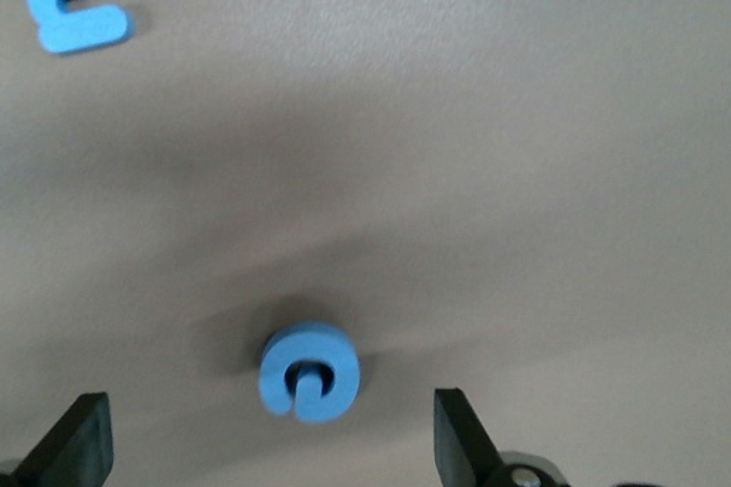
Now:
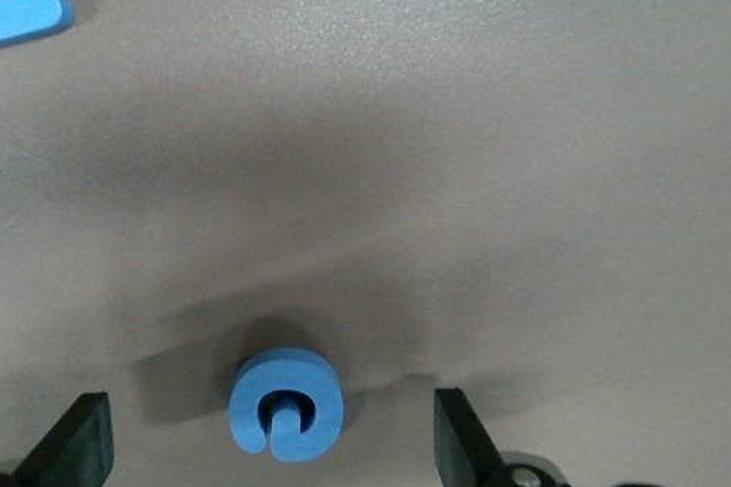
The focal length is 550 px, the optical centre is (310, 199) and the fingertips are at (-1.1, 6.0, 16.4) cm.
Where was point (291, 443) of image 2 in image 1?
[313, 406]
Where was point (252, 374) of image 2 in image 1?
[279, 346]
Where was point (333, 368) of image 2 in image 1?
[349, 340]
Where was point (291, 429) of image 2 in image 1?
[313, 394]
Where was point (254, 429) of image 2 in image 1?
[280, 394]
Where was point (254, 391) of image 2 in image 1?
[282, 360]
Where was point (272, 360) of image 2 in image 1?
[296, 333]
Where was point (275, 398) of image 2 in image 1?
[300, 366]
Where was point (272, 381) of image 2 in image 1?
[297, 351]
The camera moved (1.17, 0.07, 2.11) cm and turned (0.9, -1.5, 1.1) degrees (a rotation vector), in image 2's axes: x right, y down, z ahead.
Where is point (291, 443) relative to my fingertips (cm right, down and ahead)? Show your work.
Same point in image 1: (313, 406)
Lens distortion: small
With the camera's turn undone = (313, 406) rotated by (-0.9, 1.5, -1.1) degrees = (332, 416)
Parallax in x = 332 - 291 = 41 px
Pixels from centre = 332 - 310 = 22 px
Depth = (focal length * move right - pixels from centre * move ahead) / parallax = (550 * 1.17 - 22 * 2.11) / 41 = (643.5 - 46.42) / 41 = 597.08 / 41 = 14.6 cm
Right of the camera = (x - centre x) * depth / focal length = (291 - 310) * 14.6 / 550 = -0.5 cm
Down from the camera = (y - centre y) * depth / focal length = (443 - 199) * 14.6 / 550 = 6.5 cm
Offset = (right, down, depth) - fingertips = (-0.5, 6.5, 14.6) - (-1.1, 6.0, 16.4) = (0.6, 0.5, -1.8) cm
Between the fingers? yes
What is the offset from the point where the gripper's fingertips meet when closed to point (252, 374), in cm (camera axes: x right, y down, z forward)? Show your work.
Same point in image 1: (279, 346)
Lens distortion: small
With the camera's turn undone = (279, 346) rotated by (-0.9, 1.5, -1.1) degrees = (296, 356)
Parallax in x = 296 - 252 = 44 px
Pixels from centre = 296 - 310 = -14 px
Depth = (focal length * move right - pixels from centre * move ahead) / parallax = (550 * 1.17 - (-14) * 2.11) / 44 = (643.5 - (-29.54)) / 44 = 673.04 / 44 = 15.3 cm
Right of the camera = (x - centre x) * depth / focal length = (252 - 310) * 15.3 / 550 = -1.6 cm
Down from the camera = (y - centre y) * depth / focal length = (374 - 199) * 15.3 / 550 = 4.9 cm
Offset = (right, down, depth) - fingertips = (-1.6, 4.9, 15.3) - (-1.1, 6.0, 16.4) = (-0.5, -1.1, -1.1) cm
Between the fingers? maybe
